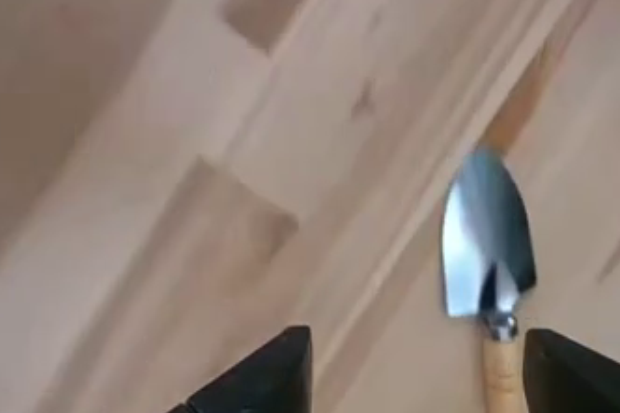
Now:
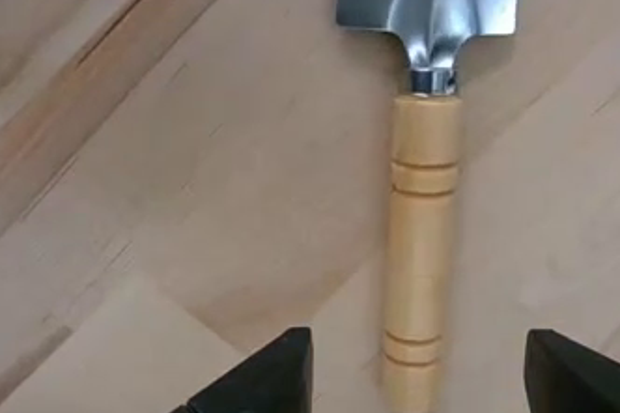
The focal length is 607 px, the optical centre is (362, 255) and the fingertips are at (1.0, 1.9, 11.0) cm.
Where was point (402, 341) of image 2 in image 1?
out of view
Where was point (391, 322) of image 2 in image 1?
out of view
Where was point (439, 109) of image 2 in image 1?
[509, 346]
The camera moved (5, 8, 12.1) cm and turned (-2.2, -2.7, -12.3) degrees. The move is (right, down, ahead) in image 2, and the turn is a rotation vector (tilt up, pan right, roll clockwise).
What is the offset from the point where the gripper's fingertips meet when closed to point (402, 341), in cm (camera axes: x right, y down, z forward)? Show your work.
In image 1: out of view, so can't triangulate
Depth by eye: about 17.6 cm
Right of the camera = (x - centre x) * depth / focal length = (402 - 362) * 17.6 / 607 = 1.2 cm
Down from the camera = (y - centre y) * depth / focal length = (341 - 255) * 17.6 / 607 = 2.5 cm
Offset = (right, down, depth) - fingertips = (1.2, 2.5, 17.6) - (1.0, 1.9, 11.0) = (0.2, 0.6, 6.6) cm
Would closing now pinch that exact spot? no
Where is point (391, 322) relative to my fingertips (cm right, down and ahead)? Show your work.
In image 1: out of view, so can't triangulate
Depth by eye: about 17.5 cm
Right of the camera = (x - centre x) * depth / focal length = (391 - 362) * 17.5 / 607 = 0.8 cm
Down from the camera = (y - centre y) * depth / focal length = (322 - 255) * 17.5 / 607 = 1.9 cm
Offset = (right, down, depth) - fingertips = (0.8, 1.9, 17.5) - (1.0, 1.9, 11.0) = (-0.2, 0.0, 6.5) cm
Would closing now pinch that exact spot? no
